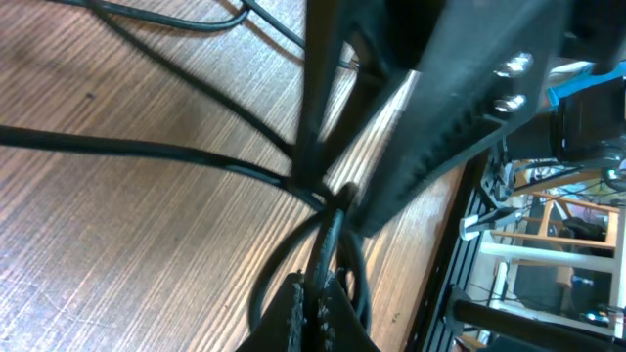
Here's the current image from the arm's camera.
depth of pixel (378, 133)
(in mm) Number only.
318
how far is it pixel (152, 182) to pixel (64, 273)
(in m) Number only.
0.063
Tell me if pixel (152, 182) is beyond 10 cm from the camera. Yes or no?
yes
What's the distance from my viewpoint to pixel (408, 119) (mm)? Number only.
85
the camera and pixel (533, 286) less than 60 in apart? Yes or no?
no
